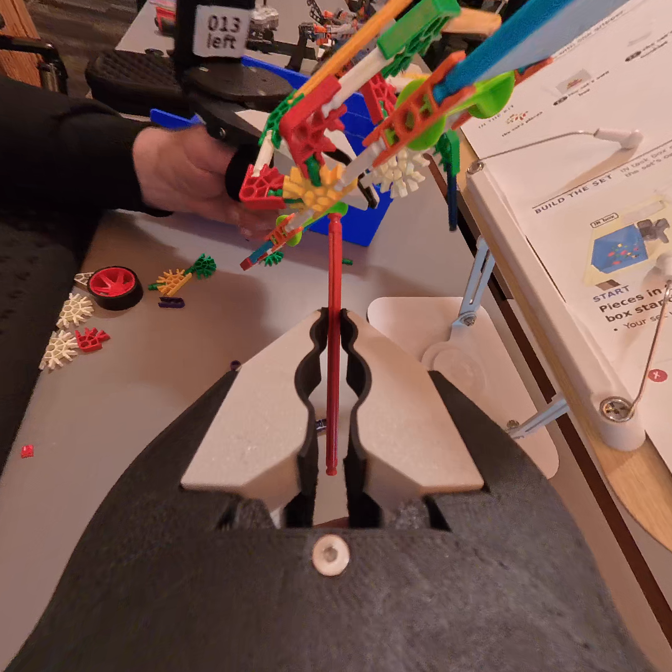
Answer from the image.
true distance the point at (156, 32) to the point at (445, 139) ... 0.849m.
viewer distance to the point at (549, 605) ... 0.044m.
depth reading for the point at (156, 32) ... 0.674m.
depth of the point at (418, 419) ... 0.078m.
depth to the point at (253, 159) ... 0.203m.
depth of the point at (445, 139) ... 0.191m.
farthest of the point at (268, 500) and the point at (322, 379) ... The point at (322, 379).
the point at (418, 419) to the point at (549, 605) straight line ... 0.040m.
